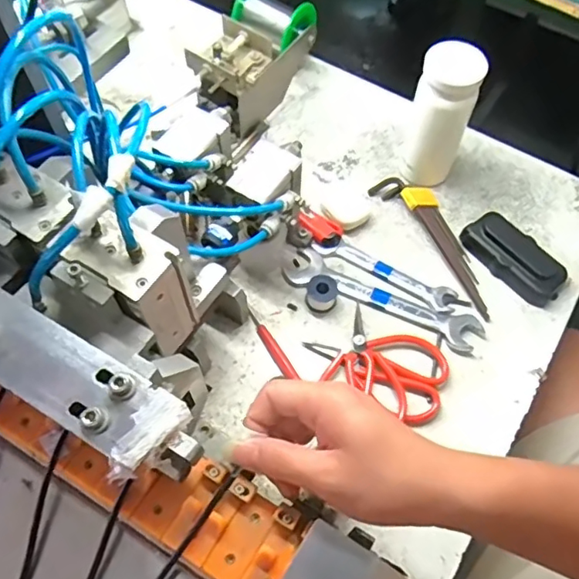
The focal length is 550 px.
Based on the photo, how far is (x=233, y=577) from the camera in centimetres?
30.0

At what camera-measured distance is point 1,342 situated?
0.284m

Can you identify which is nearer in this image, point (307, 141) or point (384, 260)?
point (384, 260)

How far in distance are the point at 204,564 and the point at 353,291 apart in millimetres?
299

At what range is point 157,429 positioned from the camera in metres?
0.261

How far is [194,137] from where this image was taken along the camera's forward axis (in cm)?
50.7

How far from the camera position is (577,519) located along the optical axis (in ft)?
0.949

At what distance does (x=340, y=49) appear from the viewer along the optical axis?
1662 mm

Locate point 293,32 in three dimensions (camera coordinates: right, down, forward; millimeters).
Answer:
(5, -282, 630)

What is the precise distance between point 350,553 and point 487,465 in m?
0.090

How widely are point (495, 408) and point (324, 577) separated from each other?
0.259 metres

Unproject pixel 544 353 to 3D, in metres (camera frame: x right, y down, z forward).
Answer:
(0.241, 0.060, 0.514)

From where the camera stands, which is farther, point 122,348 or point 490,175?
point 490,175

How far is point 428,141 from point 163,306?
337mm

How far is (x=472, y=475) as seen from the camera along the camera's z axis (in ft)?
0.951

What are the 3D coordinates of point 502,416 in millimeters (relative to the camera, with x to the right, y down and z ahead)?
(189, 113, 479)

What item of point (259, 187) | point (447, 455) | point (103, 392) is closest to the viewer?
point (103, 392)

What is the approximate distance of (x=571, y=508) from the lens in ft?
0.949

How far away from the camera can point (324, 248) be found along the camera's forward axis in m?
0.562

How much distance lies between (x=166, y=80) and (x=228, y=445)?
49.9 centimetres

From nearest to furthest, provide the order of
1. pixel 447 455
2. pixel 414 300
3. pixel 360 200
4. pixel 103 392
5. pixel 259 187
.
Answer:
pixel 103 392
pixel 447 455
pixel 259 187
pixel 414 300
pixel 360 200

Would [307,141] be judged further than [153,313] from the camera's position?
Yes

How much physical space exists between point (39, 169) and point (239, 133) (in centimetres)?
28.6
